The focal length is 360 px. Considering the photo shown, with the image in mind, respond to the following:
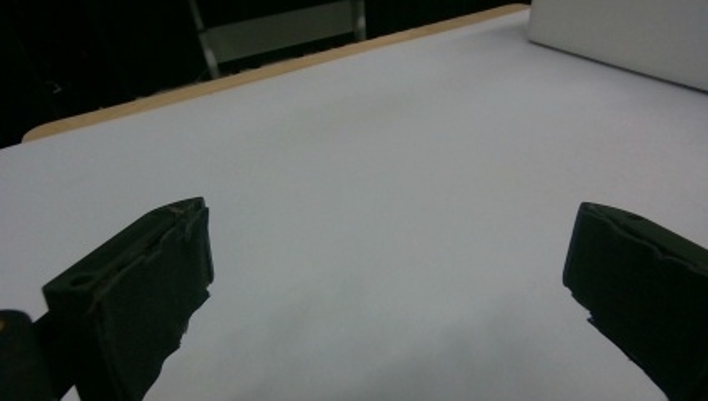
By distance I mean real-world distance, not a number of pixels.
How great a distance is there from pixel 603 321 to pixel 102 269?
0.331 feet

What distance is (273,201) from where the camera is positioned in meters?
0.250

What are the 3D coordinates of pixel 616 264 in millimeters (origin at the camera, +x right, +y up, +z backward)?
(54, -13, -74)

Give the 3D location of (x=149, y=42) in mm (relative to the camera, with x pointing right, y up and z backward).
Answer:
(-841, 651, -1478)

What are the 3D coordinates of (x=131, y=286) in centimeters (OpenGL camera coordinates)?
(-3.9, -1.5, -6.3)

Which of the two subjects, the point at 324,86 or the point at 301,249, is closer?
the point at 301,249

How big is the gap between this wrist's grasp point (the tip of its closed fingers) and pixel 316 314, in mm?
87

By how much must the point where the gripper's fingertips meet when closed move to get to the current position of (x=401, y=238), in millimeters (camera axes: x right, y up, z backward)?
(19, -14, -103)

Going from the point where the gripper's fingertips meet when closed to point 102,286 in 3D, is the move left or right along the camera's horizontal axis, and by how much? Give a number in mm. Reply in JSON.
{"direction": "left", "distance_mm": 50}

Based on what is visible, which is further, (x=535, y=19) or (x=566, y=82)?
(x=535, y=19)

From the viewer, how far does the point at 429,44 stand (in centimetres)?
47.6

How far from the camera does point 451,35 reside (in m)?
0.498

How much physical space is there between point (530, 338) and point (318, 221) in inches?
5.23

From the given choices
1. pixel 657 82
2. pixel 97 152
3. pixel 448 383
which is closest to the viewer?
pixel 448 383

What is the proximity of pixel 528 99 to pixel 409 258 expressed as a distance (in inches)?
9.00

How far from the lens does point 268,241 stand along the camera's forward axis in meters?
0.221

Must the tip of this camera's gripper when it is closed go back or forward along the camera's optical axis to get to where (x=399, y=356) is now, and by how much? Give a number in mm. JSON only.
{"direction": "forward", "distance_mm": 48}

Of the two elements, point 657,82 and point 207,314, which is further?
point 657,82

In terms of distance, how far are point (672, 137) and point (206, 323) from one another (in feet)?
1.148

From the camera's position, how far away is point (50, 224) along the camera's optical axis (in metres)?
0.247

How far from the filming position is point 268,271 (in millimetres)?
203

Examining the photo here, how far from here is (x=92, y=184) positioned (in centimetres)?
28.1

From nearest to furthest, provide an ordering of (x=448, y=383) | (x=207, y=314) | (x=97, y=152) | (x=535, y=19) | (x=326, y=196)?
(x=448, y=383) → (x=207, y=314) → (x=326, y=196) → (x=97, y=152) → (x=535, y=19)

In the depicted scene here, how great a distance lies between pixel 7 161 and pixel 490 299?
40.7 cm

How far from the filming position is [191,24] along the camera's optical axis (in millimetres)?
1499

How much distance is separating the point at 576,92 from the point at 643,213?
0.557ft

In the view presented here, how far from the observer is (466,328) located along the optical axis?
6.66 inches
